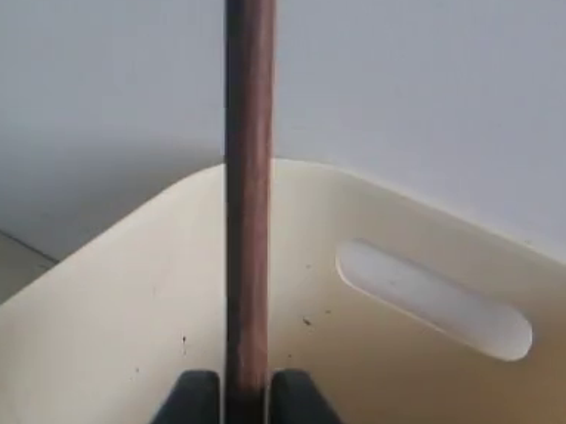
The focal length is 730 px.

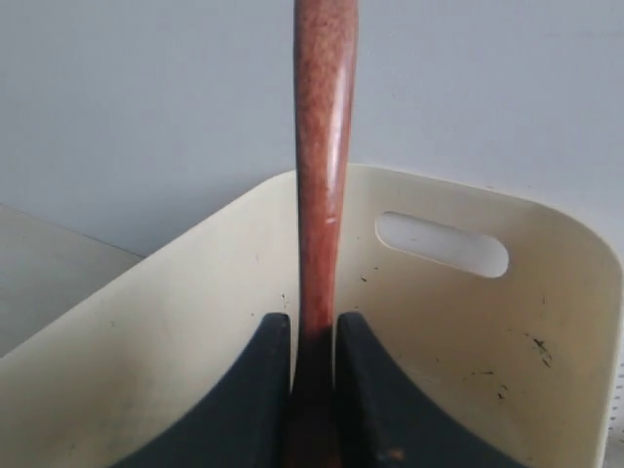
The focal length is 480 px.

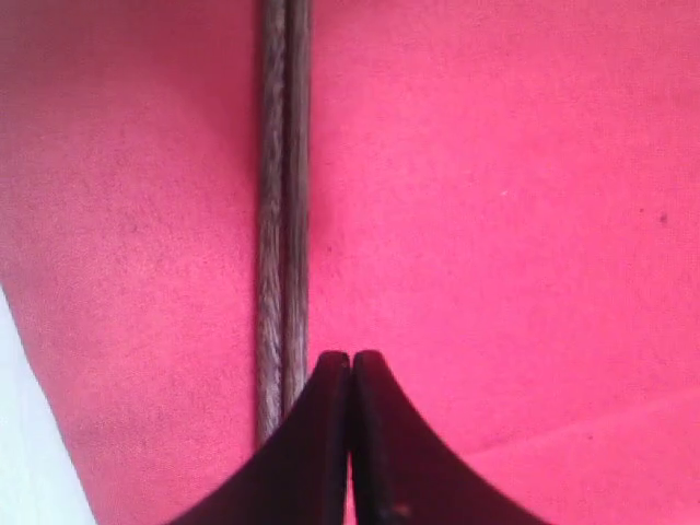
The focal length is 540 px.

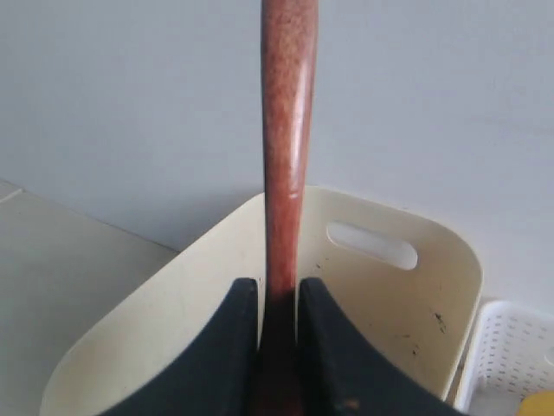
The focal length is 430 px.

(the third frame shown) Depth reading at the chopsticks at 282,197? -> 150 mm
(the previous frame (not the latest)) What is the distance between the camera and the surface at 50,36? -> 135 mm
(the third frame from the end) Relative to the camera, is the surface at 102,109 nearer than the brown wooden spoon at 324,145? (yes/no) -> no
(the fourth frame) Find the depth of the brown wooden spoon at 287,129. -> 86 mm
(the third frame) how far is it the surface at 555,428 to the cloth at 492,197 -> 79 mm
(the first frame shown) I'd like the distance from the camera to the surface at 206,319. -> 305 mm
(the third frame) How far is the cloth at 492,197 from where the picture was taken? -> 159 mm
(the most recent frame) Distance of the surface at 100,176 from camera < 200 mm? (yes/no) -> no
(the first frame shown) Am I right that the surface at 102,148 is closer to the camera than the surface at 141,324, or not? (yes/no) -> no
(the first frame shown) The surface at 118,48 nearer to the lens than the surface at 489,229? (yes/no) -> no
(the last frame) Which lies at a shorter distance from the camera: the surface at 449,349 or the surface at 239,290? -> the surface at 239,290
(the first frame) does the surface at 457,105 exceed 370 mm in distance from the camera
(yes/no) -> no
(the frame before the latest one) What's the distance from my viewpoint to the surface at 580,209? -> 163 mm
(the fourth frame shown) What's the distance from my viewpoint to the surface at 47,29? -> 441 mm
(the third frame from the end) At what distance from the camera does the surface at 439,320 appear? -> 289 mm
